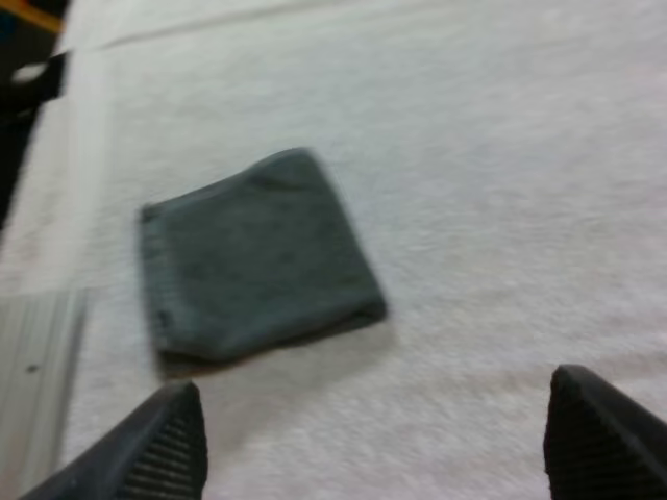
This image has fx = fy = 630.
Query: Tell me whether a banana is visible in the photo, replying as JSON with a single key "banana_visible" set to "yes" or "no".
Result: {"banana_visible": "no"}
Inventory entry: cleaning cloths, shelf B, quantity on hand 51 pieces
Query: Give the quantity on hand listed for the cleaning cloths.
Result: 51 pieces
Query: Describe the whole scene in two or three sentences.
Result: A dark grey-green piece of folded fabric lies on a pale, whitish surface. Two dark, ridged gripper fingers reach in from the bottom corners, and part of a light-coloured metallic-looking object shows at the left edge. The picture is somewhat blurry.
Query: Could you estimate how far the folded towel at [256, 256] is from the camera, in mm? Tell me briefly.
Result: About 414 millimetres from the camera.
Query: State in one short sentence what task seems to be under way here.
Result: A robot gripper seems to be folding or picking up a dark cloth.
Query: In this picture, how far from the camera is point [413, 135], in mm? Tell me briefly.
Result: It's about 489 millimetres away.
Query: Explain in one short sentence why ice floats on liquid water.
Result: Ice floats because it is less dense than liquid water.
